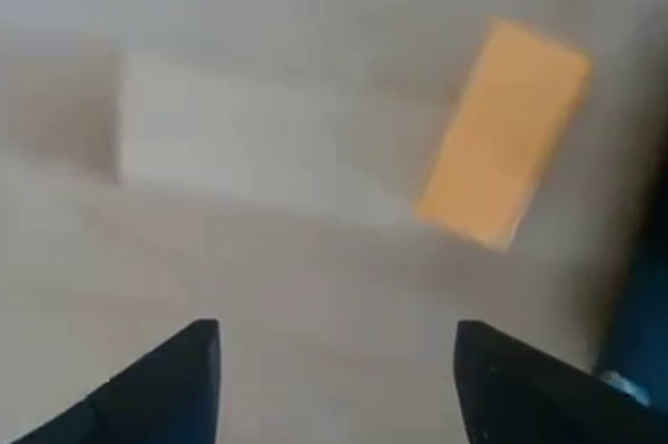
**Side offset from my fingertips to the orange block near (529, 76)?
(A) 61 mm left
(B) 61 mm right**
(B)

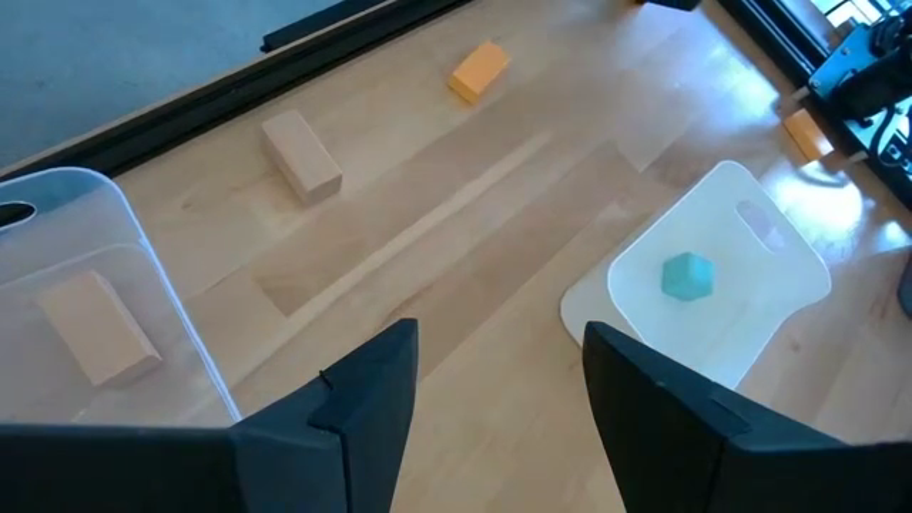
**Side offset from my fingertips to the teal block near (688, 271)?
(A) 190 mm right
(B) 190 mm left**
(A)

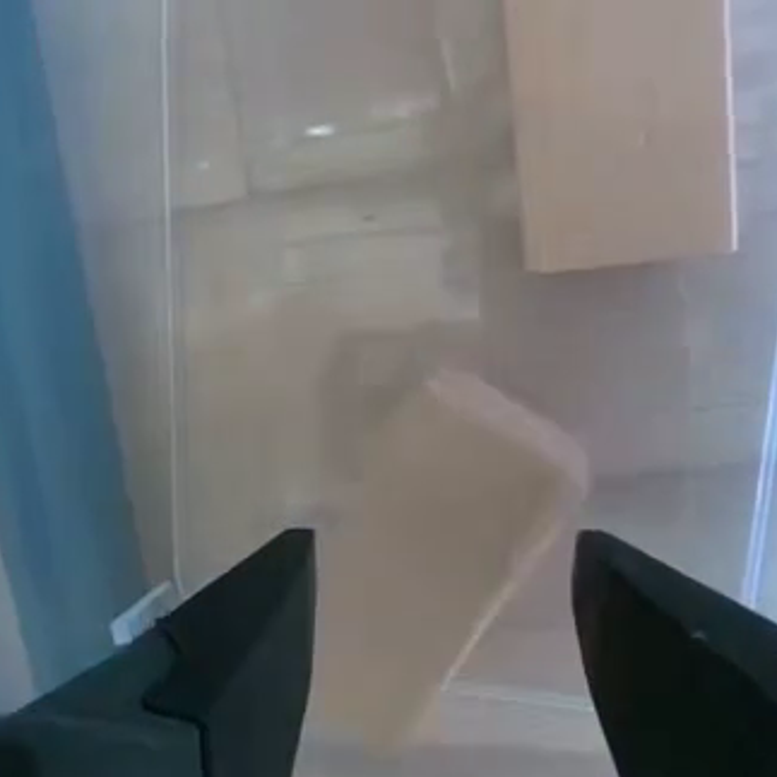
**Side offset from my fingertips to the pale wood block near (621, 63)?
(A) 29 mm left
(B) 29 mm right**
(B)

